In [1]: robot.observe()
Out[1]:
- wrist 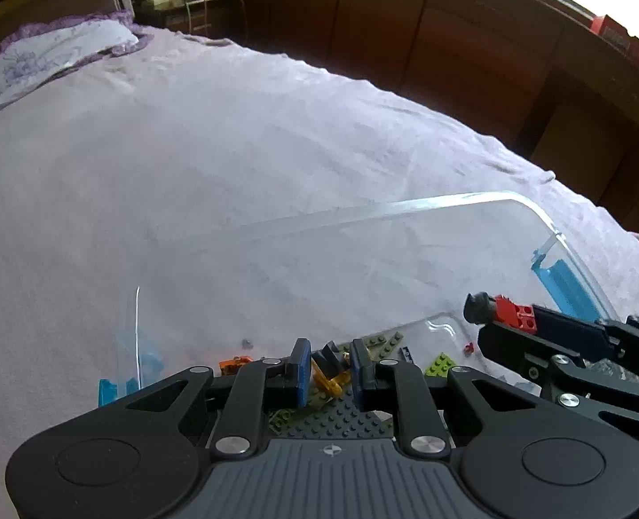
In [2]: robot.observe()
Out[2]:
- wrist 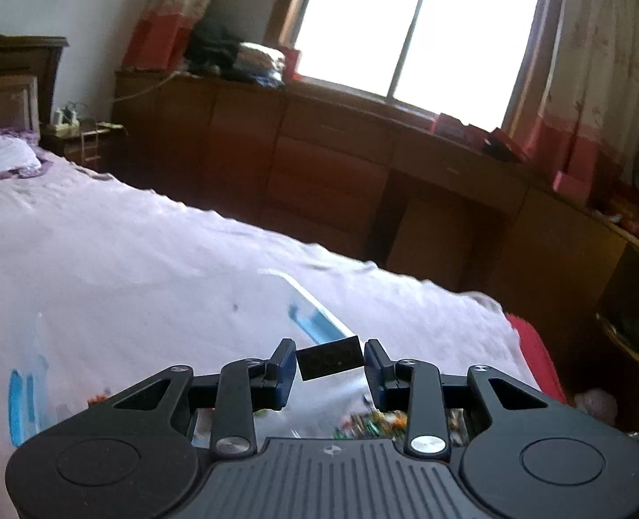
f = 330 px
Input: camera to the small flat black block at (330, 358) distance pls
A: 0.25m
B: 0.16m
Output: B
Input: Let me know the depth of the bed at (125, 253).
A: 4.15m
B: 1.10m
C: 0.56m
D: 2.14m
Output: C
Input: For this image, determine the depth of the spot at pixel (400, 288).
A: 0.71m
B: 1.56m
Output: A
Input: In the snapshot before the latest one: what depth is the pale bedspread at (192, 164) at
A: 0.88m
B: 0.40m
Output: B
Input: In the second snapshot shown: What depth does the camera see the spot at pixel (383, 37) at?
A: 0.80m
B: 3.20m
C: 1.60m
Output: C
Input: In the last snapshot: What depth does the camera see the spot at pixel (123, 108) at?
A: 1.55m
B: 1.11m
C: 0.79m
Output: A
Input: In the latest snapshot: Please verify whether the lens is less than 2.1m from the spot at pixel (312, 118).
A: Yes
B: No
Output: A
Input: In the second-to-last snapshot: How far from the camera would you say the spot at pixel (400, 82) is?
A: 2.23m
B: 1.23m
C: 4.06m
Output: B
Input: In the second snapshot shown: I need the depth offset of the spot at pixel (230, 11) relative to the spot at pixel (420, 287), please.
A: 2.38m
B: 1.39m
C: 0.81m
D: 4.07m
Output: C
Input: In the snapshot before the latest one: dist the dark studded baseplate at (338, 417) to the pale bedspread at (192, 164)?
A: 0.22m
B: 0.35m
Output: B
